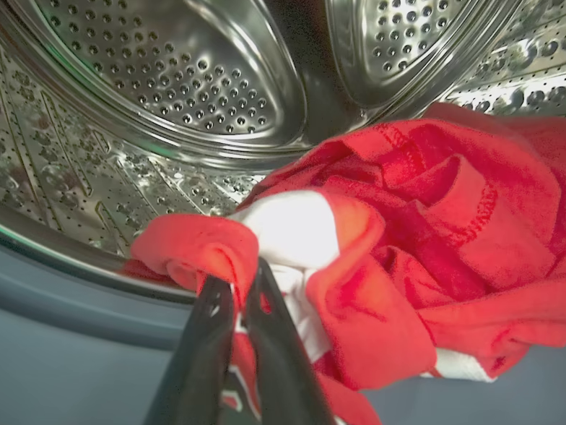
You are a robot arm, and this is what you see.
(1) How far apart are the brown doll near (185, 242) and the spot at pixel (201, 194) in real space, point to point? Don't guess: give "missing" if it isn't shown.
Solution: missing
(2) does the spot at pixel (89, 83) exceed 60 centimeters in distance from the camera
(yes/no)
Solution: no
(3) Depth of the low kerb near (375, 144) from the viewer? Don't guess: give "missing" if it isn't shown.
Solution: missing
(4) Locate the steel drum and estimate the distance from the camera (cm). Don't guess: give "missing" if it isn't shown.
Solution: (165, 48), 35.8 centimeters
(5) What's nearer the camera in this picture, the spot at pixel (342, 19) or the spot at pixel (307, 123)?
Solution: the spot at pixel (342, 19)
